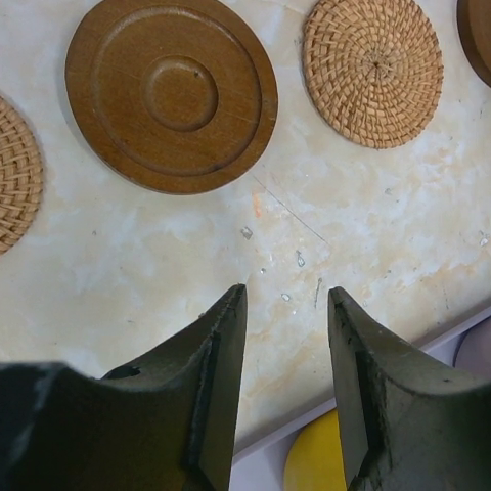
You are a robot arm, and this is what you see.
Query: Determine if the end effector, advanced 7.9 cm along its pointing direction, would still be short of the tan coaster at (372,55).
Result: Yes.
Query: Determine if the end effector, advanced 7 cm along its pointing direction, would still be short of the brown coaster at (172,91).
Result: Yes.
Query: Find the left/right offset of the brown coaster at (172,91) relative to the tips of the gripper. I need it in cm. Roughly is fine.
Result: 6 cm left.
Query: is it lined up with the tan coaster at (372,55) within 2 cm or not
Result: No.
